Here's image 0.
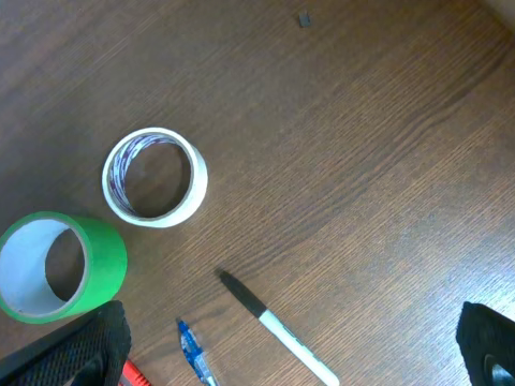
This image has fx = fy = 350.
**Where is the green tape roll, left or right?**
left

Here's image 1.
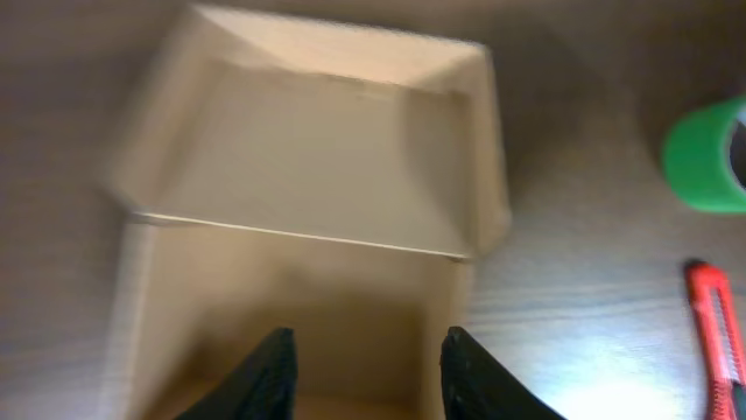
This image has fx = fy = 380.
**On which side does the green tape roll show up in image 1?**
right

